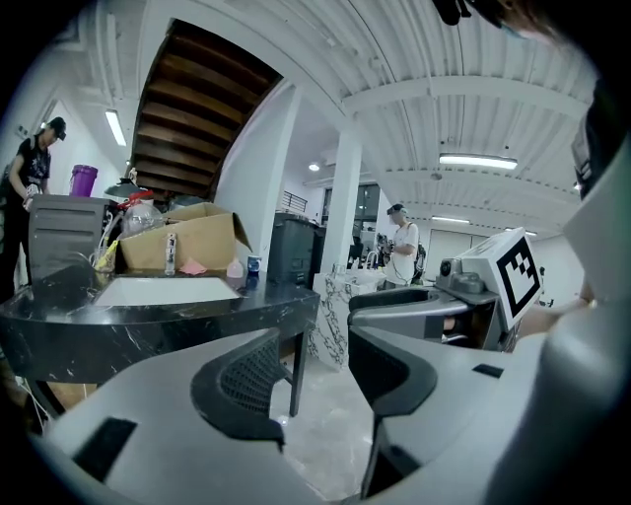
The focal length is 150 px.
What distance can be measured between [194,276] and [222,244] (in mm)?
219

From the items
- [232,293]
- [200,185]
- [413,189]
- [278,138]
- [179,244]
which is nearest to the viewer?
[232,293]

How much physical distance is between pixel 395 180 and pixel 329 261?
9.528 feet

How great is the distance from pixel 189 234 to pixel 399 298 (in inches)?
31.97

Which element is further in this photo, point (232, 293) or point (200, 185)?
point (200, 185)

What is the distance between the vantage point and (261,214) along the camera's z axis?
3.753 ft

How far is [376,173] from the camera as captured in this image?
104.12 inches

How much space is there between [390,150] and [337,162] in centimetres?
130.1

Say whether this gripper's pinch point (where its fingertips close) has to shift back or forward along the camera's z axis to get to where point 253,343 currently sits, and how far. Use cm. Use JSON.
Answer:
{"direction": "back", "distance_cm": 3.6}

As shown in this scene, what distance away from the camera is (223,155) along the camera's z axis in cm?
169.9

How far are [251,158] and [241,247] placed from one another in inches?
38.99

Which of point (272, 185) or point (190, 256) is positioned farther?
point (272, 185)

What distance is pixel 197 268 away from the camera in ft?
1.94

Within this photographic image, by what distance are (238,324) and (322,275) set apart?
996mm

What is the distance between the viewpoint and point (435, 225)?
4649 mm

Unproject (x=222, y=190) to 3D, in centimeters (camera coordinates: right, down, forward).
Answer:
(-146.0, -96.1, 201.5)

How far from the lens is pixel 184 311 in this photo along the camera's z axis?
0.28 m

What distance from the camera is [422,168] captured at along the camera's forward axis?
7.792ft

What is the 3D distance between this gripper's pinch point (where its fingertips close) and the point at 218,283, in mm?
579

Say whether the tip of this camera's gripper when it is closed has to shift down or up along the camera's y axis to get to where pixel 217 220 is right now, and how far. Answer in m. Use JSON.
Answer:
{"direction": "up", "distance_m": 0.208}

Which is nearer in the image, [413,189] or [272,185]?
[272,185]

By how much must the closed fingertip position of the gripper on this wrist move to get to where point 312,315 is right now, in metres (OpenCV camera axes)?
(-0.022, 0.206, 0.473)

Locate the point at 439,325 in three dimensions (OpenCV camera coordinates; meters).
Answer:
(0.089, 0.053, 0.082)

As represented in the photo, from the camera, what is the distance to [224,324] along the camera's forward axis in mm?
314

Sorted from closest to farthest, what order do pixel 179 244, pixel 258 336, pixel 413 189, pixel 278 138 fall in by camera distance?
pixel 258 336 < pixel 179 244 < pixel 278 138 < pixel 413 189

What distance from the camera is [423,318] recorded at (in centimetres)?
8.6

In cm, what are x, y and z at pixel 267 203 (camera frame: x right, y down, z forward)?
(-38.2, -38.7, 112.7)
